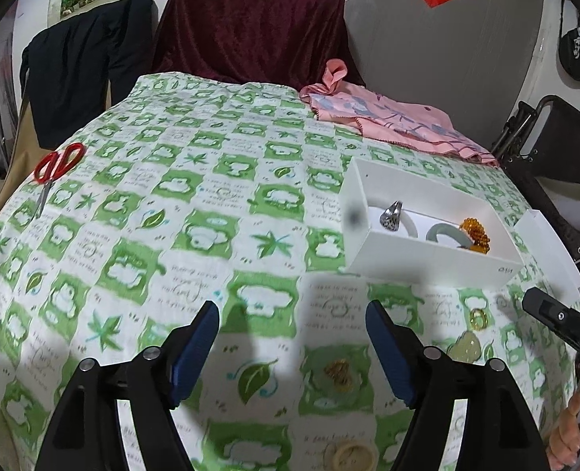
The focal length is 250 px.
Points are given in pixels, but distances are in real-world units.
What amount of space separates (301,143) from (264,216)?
0.15m

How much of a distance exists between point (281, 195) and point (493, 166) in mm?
633

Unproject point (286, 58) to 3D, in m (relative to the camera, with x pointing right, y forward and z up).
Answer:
(-0.009, 0.442, 0.394)

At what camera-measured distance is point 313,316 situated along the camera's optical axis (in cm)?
14.4

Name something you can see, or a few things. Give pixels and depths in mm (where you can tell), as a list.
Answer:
- pink cloth (392, 122)
- gold ring (477, 319)
- cream ring (354, 458)
- pale pendant (466, 347): 139 mm
- dark chair (563, 161)
- white box lid (551, 249)

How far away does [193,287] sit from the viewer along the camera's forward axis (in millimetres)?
143

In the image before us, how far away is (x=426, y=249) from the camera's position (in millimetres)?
148

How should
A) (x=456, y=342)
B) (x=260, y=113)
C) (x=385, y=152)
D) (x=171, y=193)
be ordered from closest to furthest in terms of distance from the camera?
(x=456, y=342)
(x=171, y=193)
(x=385, y=152)
(x=260, y=113)

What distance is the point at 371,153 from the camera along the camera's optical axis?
318 mm

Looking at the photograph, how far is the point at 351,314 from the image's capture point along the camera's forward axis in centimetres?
15.0

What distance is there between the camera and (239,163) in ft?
0.80

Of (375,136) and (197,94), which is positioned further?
(197,94)

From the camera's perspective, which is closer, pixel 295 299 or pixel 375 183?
pixel 295 299

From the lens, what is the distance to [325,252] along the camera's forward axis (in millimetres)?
183

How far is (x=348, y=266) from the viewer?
0.558 feet

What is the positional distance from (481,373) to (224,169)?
247 mm

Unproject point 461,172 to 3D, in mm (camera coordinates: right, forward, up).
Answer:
(321, 366, 121)

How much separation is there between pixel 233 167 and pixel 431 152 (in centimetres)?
36.3
